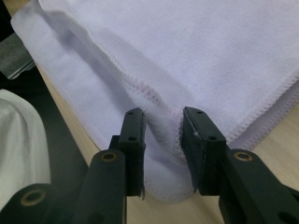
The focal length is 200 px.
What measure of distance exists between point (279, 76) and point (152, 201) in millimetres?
106

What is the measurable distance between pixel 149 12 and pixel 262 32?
104 mm

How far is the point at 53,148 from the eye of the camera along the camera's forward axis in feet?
0.819

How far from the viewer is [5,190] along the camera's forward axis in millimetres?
208

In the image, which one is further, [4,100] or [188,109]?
[4,100]

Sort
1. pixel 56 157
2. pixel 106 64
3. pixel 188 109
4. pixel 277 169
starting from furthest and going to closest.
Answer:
1. pixel 56 157
2. pixel 106 64
3. pixel 277 169
4. pixel 188 109

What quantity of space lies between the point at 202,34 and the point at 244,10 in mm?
39

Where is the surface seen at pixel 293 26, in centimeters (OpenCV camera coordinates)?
(10.1, -6.0, 14.4)

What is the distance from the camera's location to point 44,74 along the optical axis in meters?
0.212

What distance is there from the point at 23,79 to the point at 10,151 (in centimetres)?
17.8

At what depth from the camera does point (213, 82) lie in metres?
0.140

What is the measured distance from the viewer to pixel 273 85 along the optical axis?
119mm

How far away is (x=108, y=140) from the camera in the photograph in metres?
0.149

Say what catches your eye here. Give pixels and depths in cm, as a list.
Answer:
- towel (228, 46): 15.6 cm

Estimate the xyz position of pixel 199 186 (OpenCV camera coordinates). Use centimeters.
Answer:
(1.9, 2.8, 7.7)

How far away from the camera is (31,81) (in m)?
0.348

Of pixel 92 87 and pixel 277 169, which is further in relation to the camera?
pixel 92 87

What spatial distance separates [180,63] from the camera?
0.163 m
